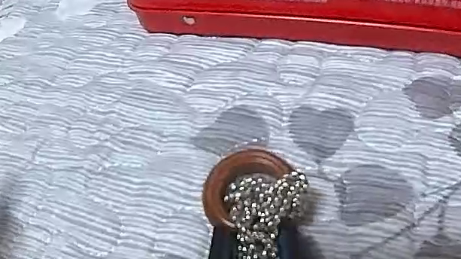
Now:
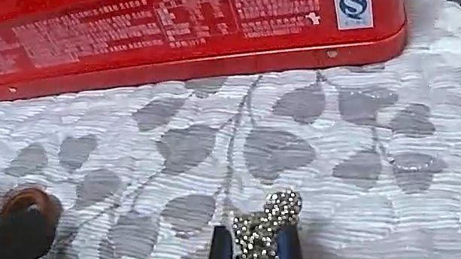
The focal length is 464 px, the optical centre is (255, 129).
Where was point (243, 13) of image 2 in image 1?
out of view
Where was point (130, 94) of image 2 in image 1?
[383, 60]
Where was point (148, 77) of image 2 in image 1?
[412, 43]
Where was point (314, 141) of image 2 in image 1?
out of view
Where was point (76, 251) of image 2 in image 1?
out of view
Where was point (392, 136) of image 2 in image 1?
out of view
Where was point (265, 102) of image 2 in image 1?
out of view
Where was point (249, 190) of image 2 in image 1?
out of view
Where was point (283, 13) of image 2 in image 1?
out of view
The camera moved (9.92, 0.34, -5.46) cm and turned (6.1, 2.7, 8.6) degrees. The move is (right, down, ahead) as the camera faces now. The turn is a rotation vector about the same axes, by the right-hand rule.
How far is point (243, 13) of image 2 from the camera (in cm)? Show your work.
Same point in image 1: out of view, so can't triangulate
Estimated depth ≈ 18.7 cm
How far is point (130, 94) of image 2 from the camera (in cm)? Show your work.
Same point in image 1: (383, 60)
Lens distortion: too large to triangulate
Estimated depth ≈ 22.4 cm
